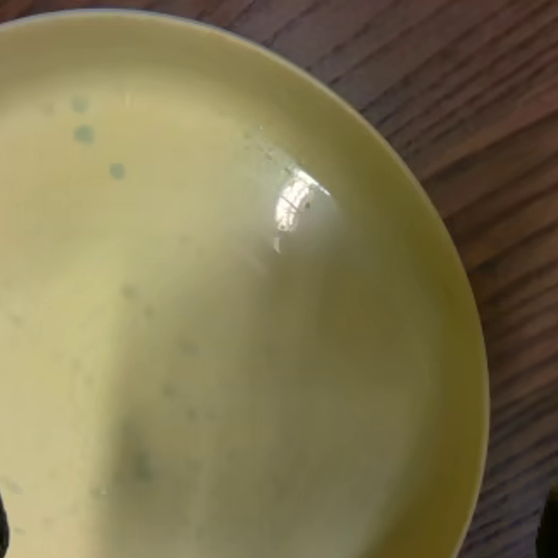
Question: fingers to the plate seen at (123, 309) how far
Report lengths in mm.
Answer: About 84 mm

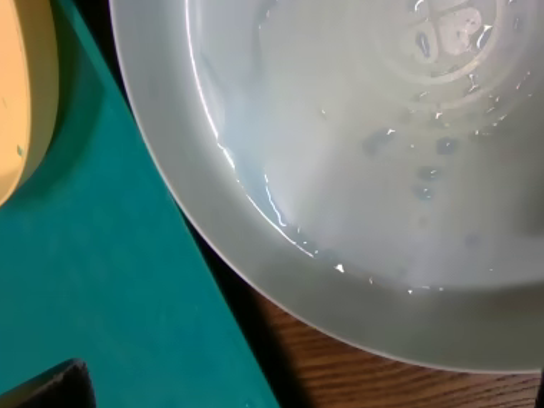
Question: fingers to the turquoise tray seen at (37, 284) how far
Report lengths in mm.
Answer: About 198 mm

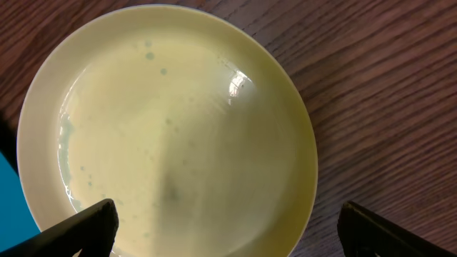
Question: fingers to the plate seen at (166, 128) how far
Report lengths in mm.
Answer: About 84 mm

